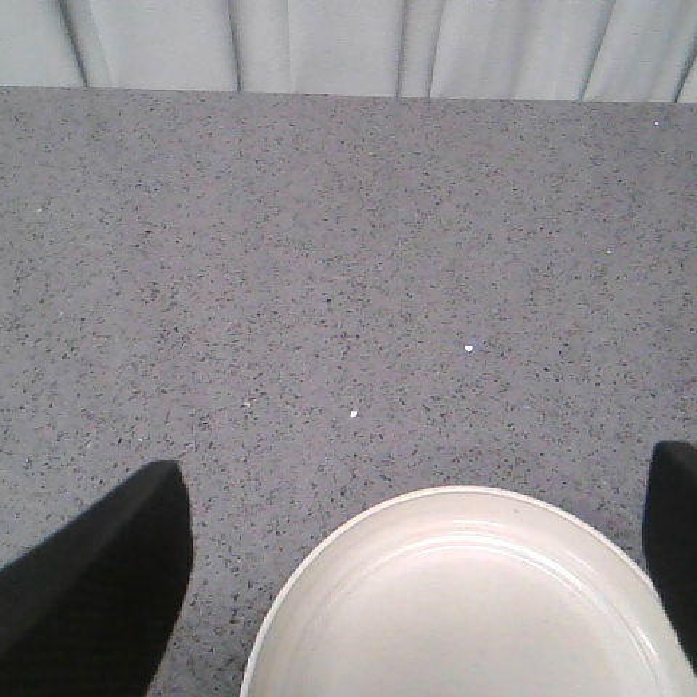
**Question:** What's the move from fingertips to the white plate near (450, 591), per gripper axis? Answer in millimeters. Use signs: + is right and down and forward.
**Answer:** (21, 176, 169)

